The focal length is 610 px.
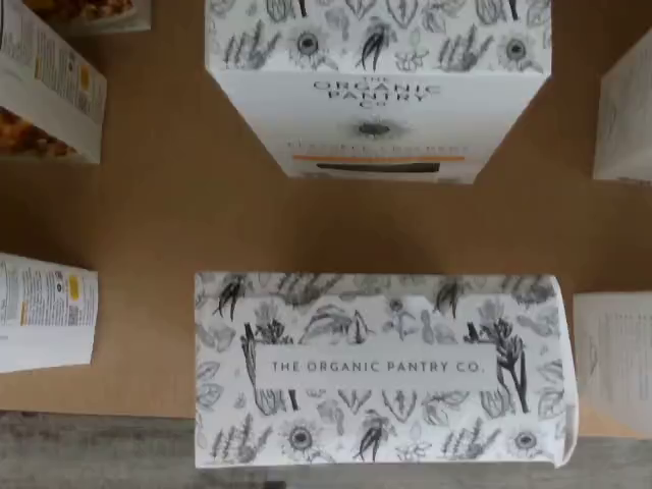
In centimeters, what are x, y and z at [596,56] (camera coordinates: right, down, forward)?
(16.6, -12.6, 39.2)

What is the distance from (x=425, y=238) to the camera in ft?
1.265

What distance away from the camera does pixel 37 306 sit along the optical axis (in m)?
0.317

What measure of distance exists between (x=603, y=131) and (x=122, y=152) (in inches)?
11.88

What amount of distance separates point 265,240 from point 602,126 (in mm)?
218

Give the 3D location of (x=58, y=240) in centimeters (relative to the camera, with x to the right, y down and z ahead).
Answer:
(-17.8, -1.0, 39.8)

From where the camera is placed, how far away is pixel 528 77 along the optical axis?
0.219 meters

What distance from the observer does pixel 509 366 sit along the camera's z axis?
0.622ft

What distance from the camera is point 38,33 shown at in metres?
0.321

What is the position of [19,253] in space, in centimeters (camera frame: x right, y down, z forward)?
(-20.3, -0.2, 39.8)

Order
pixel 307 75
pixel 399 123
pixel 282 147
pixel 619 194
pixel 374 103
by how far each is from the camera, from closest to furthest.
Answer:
pixel 307 75, pixel 374 103, pixel 399 123, pixel 282 147, pixel 619 194

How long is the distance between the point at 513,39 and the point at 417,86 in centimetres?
3.7

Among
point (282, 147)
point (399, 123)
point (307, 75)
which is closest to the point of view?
point (307, 75)

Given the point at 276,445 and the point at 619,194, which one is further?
the point at 619,194

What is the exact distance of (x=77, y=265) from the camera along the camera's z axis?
0.395 m

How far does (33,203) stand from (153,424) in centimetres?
17.9

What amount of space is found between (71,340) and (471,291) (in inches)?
10.17

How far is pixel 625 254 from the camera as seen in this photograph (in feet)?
1.238

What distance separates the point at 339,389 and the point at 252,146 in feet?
0.785

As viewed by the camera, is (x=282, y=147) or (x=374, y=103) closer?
(x=374, y=103)

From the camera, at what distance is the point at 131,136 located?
15.92 inches

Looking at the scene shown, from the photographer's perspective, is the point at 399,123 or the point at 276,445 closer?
the point at 276,445

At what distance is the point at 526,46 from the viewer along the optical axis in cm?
21.4
